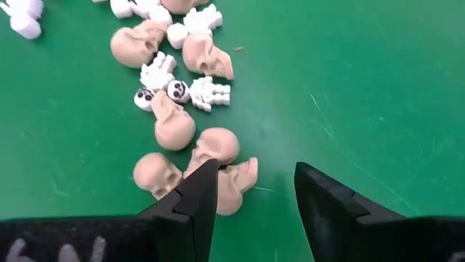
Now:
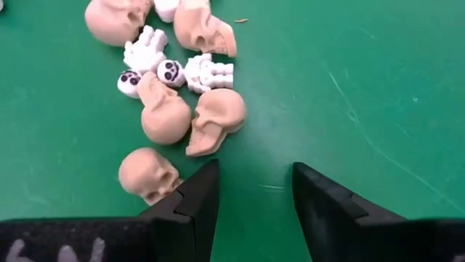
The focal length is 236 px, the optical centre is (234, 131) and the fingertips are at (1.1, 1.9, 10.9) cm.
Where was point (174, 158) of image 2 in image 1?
[179, 162]
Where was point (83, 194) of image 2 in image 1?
[103, 189]
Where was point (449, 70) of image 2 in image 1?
[413, 95]
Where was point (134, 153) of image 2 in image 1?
[146, 156]
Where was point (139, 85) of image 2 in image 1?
[152, 101]
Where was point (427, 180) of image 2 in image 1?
[389, 185]
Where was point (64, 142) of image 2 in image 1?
[87, 145]
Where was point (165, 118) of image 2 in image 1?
[173, 128]
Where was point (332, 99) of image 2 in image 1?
[312, 116]
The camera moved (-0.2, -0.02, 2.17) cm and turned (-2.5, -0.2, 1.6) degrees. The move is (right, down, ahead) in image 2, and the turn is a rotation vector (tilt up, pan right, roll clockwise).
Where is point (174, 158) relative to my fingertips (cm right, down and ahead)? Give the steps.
Same point in image 1: (179, 162)
Lens distortion: small
Corrected for the turn = (179, 162) rotated by (2.5, 0.2, -1.6) degrees = (181, 153)
Shift in x = 181 - 174 = 7 px, too small to triangulate
Estimated depth: about 10.7 cm
Right of the camera = (x - centre x) * depth / focal length = (174 - 234) * 10.7 / 236 = -2.7 cm
Down from the camera = (y - centre y) * depth / focal length = (158 - 131) * 10.7 / 236 = 1.2 cm
Offset = (right, down, depth) - fingertips = (-2.7, 1.2, 10.7) - (1.1, 1.9, 10.9) = (-3.8, -0.7, -0.2) cm
Between the fingers? maybe
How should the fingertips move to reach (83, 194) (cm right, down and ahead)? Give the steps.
Same point in image 1: (103, 189)
Lens distortion: small
Corrected for the turn = (103, 189) rotated by (2.5, 0.2, -1.6) degrees = (107, 182)
Shift in x = 107 - 83 = 24 px
Pixels from centre = 107 - 234 = -127 px
Depth = (focal length * move right - pixels from centre * move ahead) / shift = (236 * (-0.2) - (-127) * 2.17) / 24 = (-47.2 - (-275.59)) / 24 = 228.39 / 24 = 9.5 cm
Right of the camera = (x - centre x) * depth / focal length = (83 - 234) * 9.5 / 236 = -6.1 cm
Down from the camera = (y - centre y) * depth / focal length = (194 - 131) * 9.5 / 236 = 2.5 cm
Offset = (right, down, depth) - fingertips = (-6.1, 2.5, 9.5) - (1.1, 1.9, 10.9) = (-7.2, 0.6, -1.4) cm
Between the fingers? no
